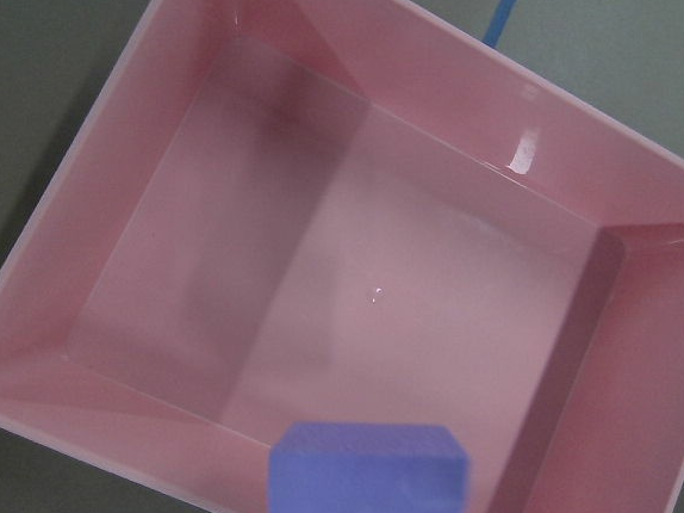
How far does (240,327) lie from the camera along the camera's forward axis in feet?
1.106

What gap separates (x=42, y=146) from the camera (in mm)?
328

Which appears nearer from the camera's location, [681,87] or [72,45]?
[72,45]

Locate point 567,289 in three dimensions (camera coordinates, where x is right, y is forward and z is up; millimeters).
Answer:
(154, 374, -22)

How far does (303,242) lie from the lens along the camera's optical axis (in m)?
0.348

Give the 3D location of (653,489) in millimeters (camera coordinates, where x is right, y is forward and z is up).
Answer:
(160, 277, -120)

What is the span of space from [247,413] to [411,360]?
0.107 meters

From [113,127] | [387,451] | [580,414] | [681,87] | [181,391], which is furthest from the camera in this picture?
[681,87]

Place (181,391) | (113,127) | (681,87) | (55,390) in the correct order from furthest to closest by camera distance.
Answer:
1. (681,87)
2. (181,391)
3. (55,390)
4. (113,127)

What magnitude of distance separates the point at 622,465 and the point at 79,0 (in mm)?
416

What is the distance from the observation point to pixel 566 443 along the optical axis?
0.350 meters

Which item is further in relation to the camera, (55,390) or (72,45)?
(72,45)

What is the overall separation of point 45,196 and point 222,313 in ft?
0.433

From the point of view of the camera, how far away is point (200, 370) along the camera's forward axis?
33.1 cm

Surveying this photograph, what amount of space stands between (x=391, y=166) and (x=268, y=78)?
9.5 cm

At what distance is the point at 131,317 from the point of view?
0.328m

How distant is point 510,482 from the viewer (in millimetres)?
356

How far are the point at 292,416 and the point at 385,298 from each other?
0.093 m

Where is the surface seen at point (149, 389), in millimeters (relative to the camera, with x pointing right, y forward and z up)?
(-113, 326, -78)

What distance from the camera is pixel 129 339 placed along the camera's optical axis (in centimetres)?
32.6

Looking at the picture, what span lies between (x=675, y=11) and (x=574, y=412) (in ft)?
1.004

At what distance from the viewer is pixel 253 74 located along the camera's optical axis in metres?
0.349

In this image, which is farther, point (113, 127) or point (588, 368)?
point (588, 368)
